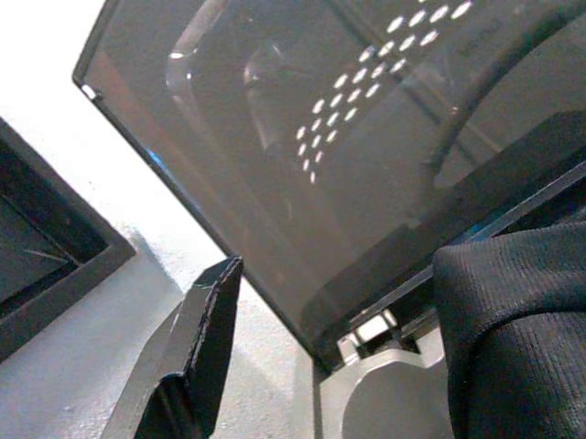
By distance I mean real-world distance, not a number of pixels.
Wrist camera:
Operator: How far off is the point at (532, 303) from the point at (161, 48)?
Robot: Approximately 24.4 centimeters
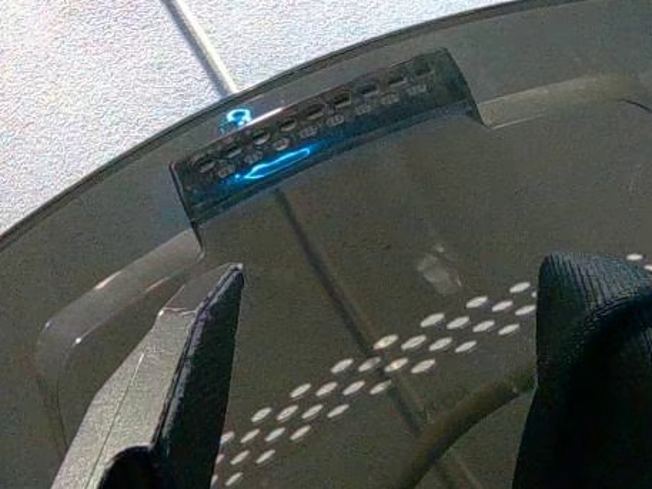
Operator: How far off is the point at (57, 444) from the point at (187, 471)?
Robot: Approximately 23.4 centimeters
